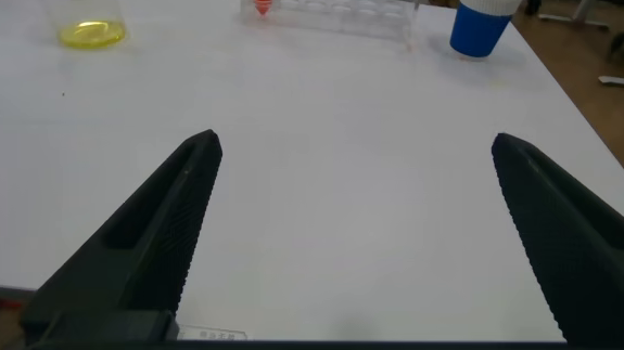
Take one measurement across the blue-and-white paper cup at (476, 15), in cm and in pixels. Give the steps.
Actual span ≈ 6.3 cm
Endpoints: (457, 11), (506, 22)
Span in pixels = √((506 - 457)² + (22 - 11)²) = 50 px
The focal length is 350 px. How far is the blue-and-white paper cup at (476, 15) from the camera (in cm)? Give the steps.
Distance = focal length × actual span / span in pixels = 350 × 6.3 / 50 = 44.1 cm
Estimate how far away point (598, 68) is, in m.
2.214
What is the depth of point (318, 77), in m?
0.417
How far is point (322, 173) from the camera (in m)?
0.306
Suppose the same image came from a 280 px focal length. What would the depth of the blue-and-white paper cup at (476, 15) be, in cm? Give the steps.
Distance = focal length × actual span / span in pixels = 280 × 6.3 / 50 = 35.3 cm
